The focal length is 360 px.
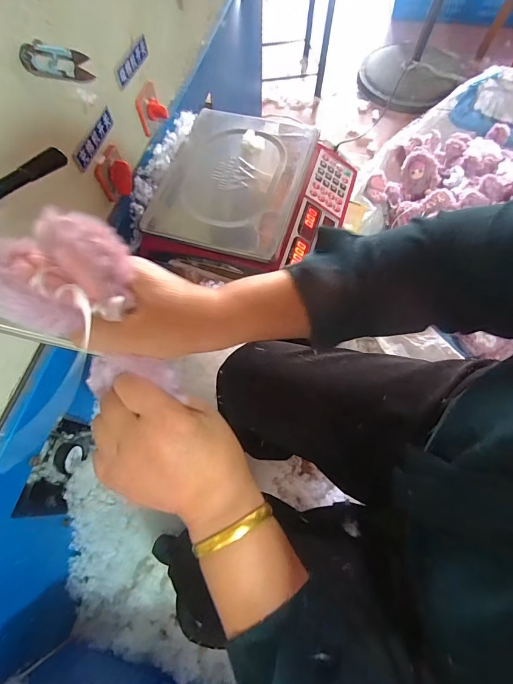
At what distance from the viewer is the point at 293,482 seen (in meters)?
0.85

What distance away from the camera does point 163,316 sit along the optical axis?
9.60 inches

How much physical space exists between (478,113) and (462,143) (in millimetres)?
356

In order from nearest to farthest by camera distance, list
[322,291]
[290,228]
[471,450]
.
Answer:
1. [471,450]
2. [322,291]
3. [290,228]

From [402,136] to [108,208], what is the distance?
43.67 inches

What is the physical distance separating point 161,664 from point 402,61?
2089 mm

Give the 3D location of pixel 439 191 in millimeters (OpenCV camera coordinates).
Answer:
(528, -435, 1045)

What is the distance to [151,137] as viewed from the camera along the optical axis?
0.62 meters

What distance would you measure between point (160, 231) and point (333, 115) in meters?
1.24

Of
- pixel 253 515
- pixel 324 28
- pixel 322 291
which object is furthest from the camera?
pixel 324 28

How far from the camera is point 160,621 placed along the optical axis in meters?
0.72

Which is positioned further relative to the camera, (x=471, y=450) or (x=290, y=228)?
(x=290, y=228)

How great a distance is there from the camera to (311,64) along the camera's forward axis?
1.50 meters

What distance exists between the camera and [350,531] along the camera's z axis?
417 millimetres

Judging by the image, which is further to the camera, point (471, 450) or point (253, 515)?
point (253, 515)

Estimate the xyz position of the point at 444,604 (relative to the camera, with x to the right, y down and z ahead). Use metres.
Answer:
(0.110, 0.153, 0.211)

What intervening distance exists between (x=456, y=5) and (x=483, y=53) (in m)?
0.25

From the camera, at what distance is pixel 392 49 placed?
155.9 cm

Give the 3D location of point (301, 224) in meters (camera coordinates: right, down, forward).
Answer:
(0.076, -0.197, 0.604)

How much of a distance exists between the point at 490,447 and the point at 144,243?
542mm

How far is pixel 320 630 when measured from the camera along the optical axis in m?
0.35

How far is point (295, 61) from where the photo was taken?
1548 mm

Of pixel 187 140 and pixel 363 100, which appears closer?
pixel 187 140
